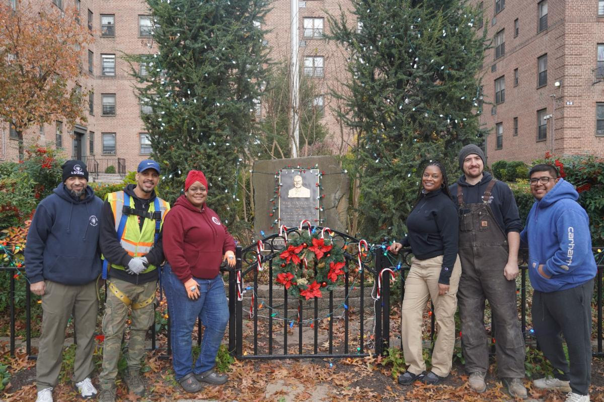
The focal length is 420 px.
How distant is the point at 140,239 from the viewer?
351 centimetres

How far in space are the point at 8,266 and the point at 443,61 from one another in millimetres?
6625

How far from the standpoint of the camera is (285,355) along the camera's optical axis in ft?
14.0

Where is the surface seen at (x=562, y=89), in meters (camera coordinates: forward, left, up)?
(19.72, -12.19, 5.21)

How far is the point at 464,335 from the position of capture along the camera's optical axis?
3.82 metres

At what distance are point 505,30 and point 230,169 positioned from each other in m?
24.2

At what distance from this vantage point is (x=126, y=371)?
3.87 m

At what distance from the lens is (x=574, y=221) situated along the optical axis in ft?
10.8

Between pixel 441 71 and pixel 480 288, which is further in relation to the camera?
pixel 441 71

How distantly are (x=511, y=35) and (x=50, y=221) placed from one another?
27318 mm

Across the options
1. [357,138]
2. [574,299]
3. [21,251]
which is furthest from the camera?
[357,138]

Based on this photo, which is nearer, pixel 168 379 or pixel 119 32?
pixel 168 379

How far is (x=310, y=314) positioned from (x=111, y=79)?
96.9 ft

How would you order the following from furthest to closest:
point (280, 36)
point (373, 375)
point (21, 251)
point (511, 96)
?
point (511, 96) > point (280, 36) > point (21, 251) > point (373, 375)

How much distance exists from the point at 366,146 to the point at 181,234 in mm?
4482

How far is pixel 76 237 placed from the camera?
3.45 meters

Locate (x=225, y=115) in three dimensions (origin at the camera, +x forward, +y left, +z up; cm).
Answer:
(764, 139, 155)

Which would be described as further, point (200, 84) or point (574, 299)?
point (200, 84)

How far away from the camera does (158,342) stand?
187 inches

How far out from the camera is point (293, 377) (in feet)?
13.1

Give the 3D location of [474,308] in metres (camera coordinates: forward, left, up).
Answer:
(3.75, -1.53, -0.96)

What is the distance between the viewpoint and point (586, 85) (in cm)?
1942

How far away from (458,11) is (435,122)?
205 cm
